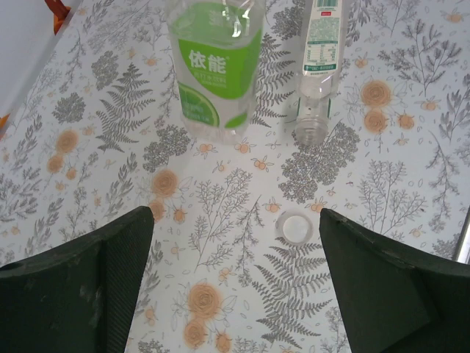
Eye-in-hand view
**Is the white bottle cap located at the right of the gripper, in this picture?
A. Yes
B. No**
A.

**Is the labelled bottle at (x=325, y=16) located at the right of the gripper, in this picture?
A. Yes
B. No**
A.

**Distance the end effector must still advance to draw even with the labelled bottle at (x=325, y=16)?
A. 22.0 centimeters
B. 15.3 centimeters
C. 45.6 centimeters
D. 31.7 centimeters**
D.

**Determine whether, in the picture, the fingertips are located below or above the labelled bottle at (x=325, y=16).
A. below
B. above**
A.

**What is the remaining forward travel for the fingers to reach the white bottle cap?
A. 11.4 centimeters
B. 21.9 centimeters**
A.

